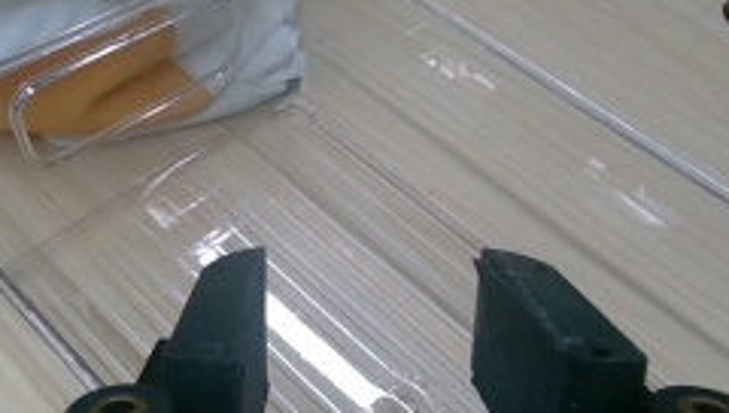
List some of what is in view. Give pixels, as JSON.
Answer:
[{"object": "clear plastic tray", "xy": [645, 217]}]

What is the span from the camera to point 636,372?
7.4 cm

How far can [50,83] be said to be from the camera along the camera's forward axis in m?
0.221

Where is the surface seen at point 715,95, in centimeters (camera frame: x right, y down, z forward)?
(17.3, -5.4, 34.7)

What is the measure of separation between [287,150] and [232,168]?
0.025 meters

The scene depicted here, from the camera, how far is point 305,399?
207 millimetres

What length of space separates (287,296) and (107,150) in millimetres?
97

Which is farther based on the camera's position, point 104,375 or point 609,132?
point 609,132

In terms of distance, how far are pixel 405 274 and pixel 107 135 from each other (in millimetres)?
129

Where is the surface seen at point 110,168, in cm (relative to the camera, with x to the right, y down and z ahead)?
(-10.0, -1.5, 25.4)

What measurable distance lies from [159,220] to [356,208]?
0.076 m

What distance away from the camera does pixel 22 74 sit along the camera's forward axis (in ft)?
0.696

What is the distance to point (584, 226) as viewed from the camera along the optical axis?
0.276 metres

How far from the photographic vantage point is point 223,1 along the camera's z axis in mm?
236

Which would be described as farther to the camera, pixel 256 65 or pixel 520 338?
pixel 256 65

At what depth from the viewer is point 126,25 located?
0.687 feet

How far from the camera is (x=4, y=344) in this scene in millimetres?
201

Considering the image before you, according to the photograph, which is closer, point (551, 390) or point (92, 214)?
point (551, 390)
